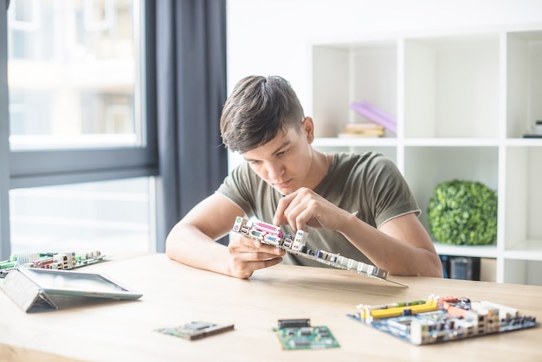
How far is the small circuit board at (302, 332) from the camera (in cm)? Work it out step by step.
Opposite edges: (273, 328), (339, 347)
Physical size ~ 11.1 cm
Apparent size = sqrt((339 - 273)**2 + (347 - 328)**2) = 69 px
Focal length ~ 670 px
Depth = focal length * physical size / apparent size = 670 * 11.1 / 69 = 107.8 cm
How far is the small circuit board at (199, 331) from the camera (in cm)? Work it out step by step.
Opposite edges: (155, 330), (234, 326)
Physical size ~ 13.0 cm
Apparent size = sqrt((234 - 155)**2 + (330 - 326)**2) = 79 px
Depth = focal length * physical size / apparent size = 670 * 13.0 / 79 = 110.3 cm
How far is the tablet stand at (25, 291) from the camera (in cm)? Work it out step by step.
Opposite edges: (10, 271), (50, 311)
Physical size ~ 11.1 cm
Apparent size = sqrt((50 - 10)**2 + (311 - 271)**2) = 57 px
Depth = focal length * physical size / apparent size = 670 * 11.1 / 57 = 130.5 cm
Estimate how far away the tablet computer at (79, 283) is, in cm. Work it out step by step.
Opposite edges: (17, 269), (141, 296)
Physical size ~ 26.2 cm
Apparent size = sqrt((141 - 17)**2 + (296 - 269)**2) = 127 px
Depth = focal length * physical size / apparent size = 670 * 26.2 / 127 = 138.2 cm
